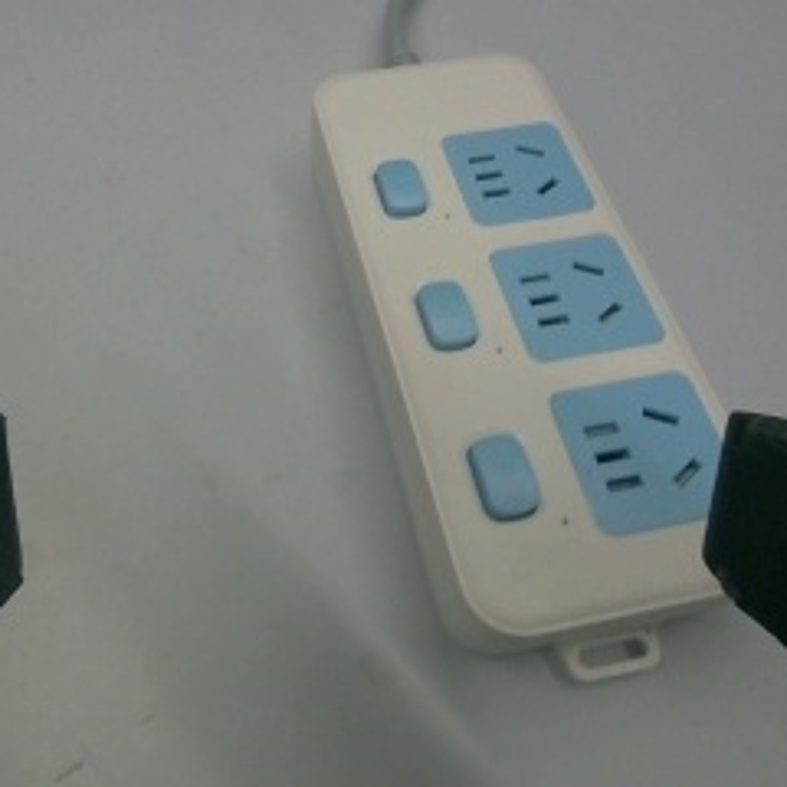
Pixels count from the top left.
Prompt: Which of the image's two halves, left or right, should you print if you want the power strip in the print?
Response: Right

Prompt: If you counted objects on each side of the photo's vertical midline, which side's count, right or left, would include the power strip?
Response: Right

